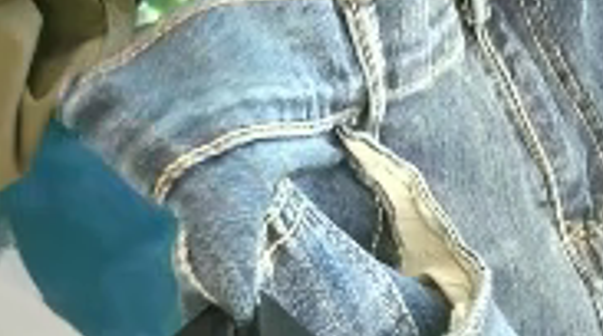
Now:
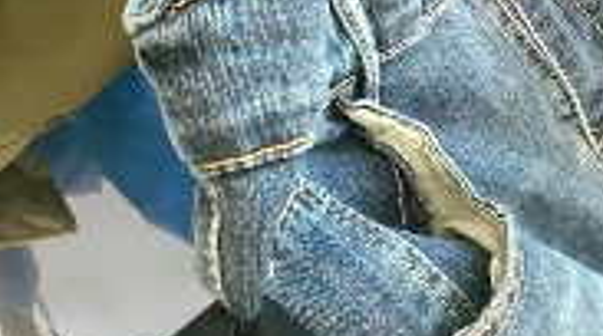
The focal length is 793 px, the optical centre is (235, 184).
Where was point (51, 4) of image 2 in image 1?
out of view
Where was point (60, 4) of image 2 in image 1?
out of view
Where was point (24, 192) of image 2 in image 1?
out of view
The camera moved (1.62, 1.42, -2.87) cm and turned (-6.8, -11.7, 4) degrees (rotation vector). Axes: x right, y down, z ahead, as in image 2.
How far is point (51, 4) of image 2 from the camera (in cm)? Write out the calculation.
Same point in image 1: out of view, so can't triangulate
Estimated depth ≈ 21.4 cm
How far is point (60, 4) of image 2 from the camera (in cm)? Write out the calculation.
Same point in image 1: out of view, so can't triangulate
Estimated depth ≈ 21.5 cm
